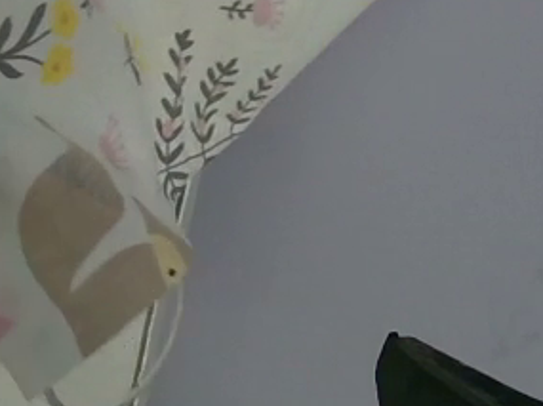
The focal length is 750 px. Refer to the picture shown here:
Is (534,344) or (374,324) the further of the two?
(374,324)

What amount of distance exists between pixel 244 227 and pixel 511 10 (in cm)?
16.3

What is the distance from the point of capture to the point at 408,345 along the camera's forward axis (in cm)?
13.7

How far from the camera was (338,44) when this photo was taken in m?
0.389

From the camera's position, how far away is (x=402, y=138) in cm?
37.3

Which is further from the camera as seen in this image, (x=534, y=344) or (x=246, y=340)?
(x=246, y=340)

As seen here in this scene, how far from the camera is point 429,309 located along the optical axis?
1.187 ft

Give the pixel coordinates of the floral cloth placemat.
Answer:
[119, 39]

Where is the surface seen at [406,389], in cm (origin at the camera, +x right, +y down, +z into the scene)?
(2.3, 3.2, 13.3)

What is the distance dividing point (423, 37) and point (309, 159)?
0.258 ft

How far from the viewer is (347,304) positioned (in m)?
0.381

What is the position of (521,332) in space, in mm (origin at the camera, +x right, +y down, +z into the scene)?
(107, 57, 344)

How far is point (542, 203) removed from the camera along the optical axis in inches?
13.50

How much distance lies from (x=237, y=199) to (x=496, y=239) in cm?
13.2

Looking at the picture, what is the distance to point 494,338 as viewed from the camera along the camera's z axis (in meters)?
0.348

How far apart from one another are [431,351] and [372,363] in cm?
24.9

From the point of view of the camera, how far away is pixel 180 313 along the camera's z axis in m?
0.411
